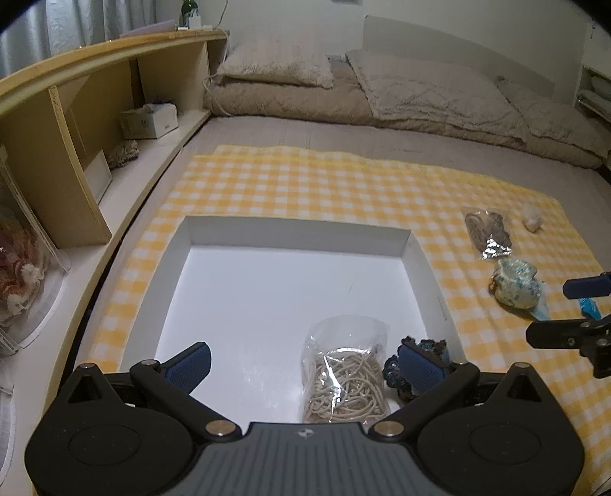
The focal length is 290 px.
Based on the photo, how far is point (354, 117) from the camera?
2.581ft

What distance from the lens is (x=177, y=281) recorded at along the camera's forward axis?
0.333 m

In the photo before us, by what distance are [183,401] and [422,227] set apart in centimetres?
48.5

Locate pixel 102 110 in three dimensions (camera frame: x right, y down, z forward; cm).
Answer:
(-54.2, -44.8, 51.0)

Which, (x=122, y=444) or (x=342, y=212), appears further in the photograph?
(x=342, y=212)

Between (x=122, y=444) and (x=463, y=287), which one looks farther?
(x=463, y=287)

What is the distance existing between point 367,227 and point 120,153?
22.19 inches

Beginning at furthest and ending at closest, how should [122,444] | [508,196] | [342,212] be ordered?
[508,196]
[342,212]
[122,444]

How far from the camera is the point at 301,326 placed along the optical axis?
30.9 centimetres

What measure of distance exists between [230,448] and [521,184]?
93.5 cm

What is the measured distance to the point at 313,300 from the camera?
1.100ft

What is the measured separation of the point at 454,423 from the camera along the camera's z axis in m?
0.055

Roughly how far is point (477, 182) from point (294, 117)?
568 millimetres

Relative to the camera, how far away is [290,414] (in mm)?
241

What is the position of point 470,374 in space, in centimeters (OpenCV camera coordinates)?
(5.4, 3.2, 7.9)

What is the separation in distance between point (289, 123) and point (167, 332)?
71.2cm

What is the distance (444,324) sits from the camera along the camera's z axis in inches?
11.19

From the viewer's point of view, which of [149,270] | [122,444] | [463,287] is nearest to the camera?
[122,444]

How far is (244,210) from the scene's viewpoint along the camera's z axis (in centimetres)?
45.1

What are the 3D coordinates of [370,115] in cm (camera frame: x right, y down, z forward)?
(20.5, -51.9, 78.3)

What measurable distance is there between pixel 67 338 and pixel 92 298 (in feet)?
0.261

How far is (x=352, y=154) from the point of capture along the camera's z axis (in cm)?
65.0

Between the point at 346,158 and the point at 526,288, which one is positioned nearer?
the point at 526,288
